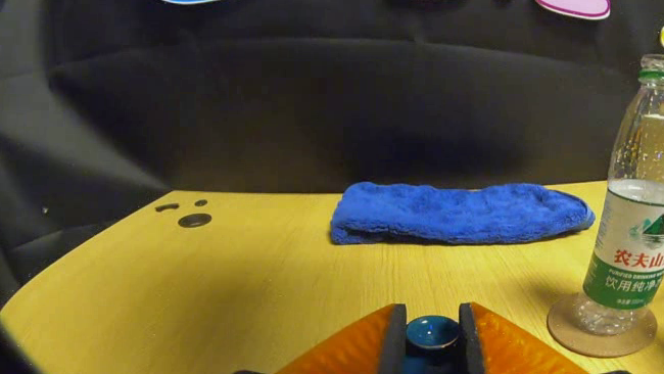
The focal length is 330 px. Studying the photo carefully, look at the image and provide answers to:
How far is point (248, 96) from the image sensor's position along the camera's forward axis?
0.469m

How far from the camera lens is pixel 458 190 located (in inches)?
19.97

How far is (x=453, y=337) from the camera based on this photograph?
0.115 metres

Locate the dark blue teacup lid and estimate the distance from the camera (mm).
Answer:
(433, 335), 119 mm

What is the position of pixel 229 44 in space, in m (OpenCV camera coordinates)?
(-0.162, -0.219, 0.420)

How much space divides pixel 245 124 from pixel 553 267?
47.0 cm

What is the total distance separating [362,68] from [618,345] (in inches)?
17.90

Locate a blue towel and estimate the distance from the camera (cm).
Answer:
[461,213], 41.5 cm

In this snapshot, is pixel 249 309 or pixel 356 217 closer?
pixel 249 309

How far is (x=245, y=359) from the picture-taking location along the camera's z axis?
8.39 inches

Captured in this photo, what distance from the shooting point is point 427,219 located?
15.88 inches

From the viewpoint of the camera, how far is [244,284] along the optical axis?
0.320m

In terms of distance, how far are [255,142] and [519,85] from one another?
0.418 meters

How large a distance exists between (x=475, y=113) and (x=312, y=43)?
26.4 centimetres

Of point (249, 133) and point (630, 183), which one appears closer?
point (630, 183)

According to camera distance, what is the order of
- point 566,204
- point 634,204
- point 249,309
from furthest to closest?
point 566,204 > point 249,309 > point 634,204

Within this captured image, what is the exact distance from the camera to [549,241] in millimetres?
327

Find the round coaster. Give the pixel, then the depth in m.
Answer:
(611, 345), 0.144 m

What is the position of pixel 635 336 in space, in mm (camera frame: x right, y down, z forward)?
(203, 138, 139)

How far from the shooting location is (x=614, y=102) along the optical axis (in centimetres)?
38.7
